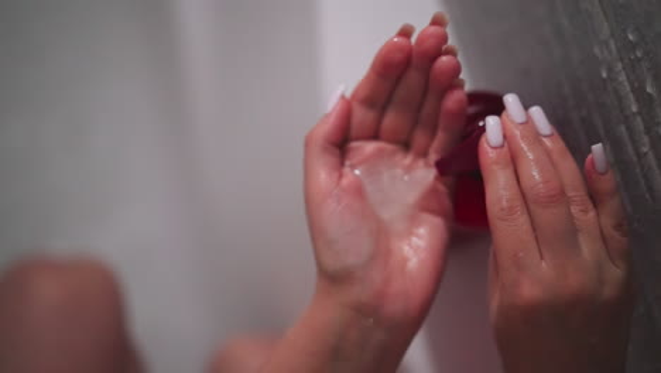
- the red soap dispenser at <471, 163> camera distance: 44.1 cm
